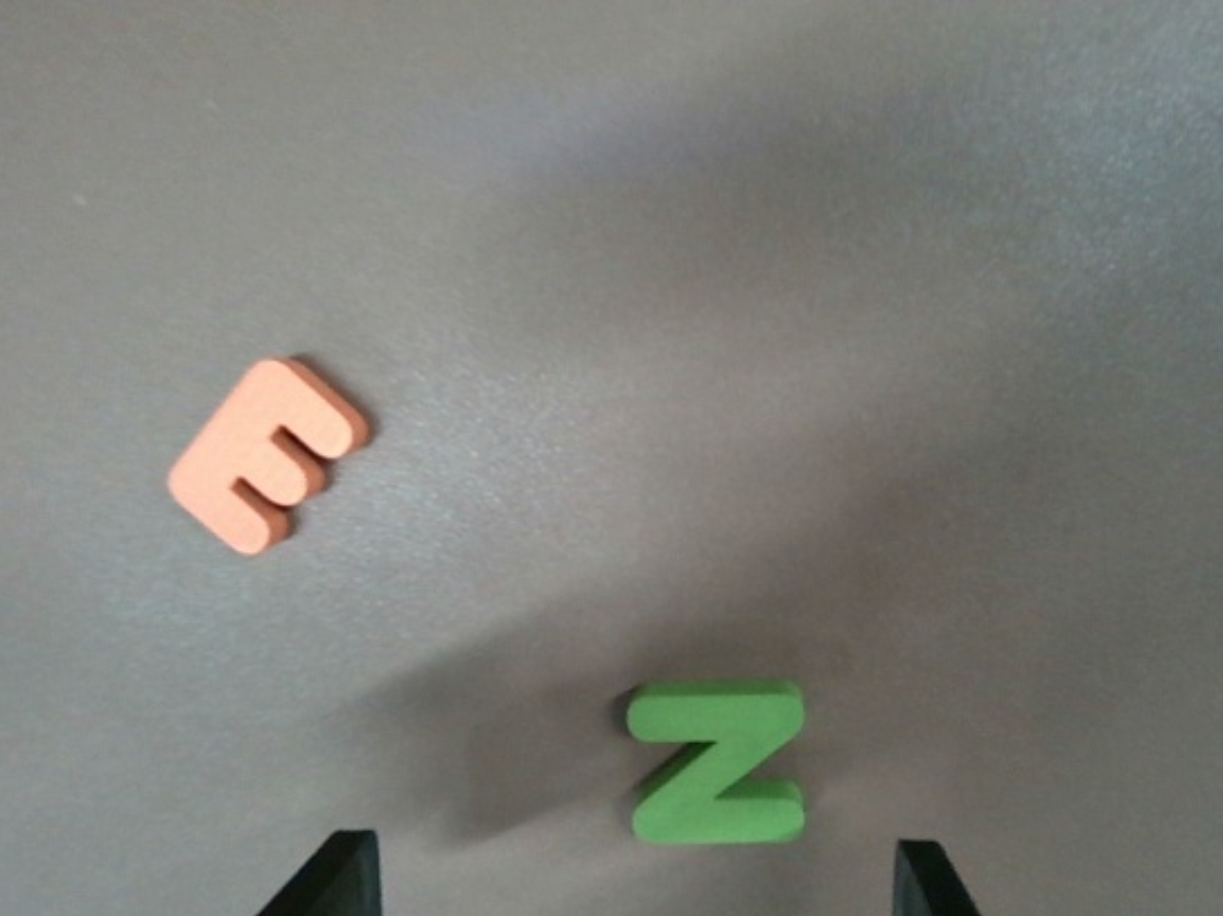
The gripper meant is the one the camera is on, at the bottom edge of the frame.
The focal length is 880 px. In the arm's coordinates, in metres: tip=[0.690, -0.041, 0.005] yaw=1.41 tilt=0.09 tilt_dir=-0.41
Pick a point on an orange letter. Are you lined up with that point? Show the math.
Orange letter: pixel (247, 468)
Where the gripper would land: (641, 860)
Offset right in the picture ≈ -0.066 m
Offset up in the picture ≈ 0.080 m
Picture right, in the arm's axes = (cos(yaw), sin(yaw)) = (cos(1.41), sin(1.41)) = (0.160, 0.987)
Picture up, in the arm's axes = (-sin(yaw), cos(yaw)) = (-0.987, 0.160)
Move = offset right · picture right + offset up · picture up = -0.066 · (0.160, 0.987) + 0.080 · (-0.987, 0.160) = (-0.090, -0.052) m
Goal = tip + move = (0.690, -0.041) + (-0.090, -0.052) = (0.600, -0.093) m
Length of the move = √((-0.090)² + (-0.052)²) = 0.104 m
Lined up (within 0.02 m)? 0.104 ≥ 0.02, so no
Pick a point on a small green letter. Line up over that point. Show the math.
Small green letter: pixel (702, 799)
Where the gripper would land: (641, 860)
Offset right in the picture ≈ 0.012 m
Offset up in the picture ≈ 0.017 m
Picture right, in the arm's axes = (cos(yaw), sin(yaw)) = (cos(1.41), sin(1.41)) = (0.160, 0.987)
Picture up, in the arm's axes = (-sin(yaw), cos(yaw)) = (-0.987, 0.160)
Move = offset right · picture right + offset up · picture up = 0.012 · (0.160, 0.987) + 0.017 · (-0.987, 0.160) = (-0.015, 0.015) m
Goal = tip + move = (0.690, -0.041) + (-0.015, 0.015) = (0.675, -0.026) m
Length of the move = √((-0.015)² + 0.015²) = 0.021 m
Lined up to begin with (within 0.02 m)? 0.021 ≥ 0.02, so no
